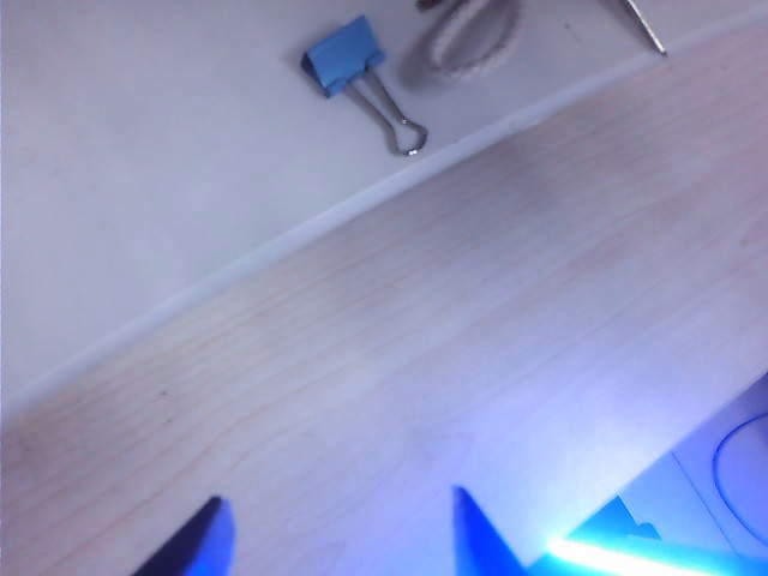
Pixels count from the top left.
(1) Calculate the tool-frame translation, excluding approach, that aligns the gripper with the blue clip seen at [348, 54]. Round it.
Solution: left 1 centimetre / up 6 centimetres
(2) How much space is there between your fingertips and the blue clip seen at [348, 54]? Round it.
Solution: 15 centimetres
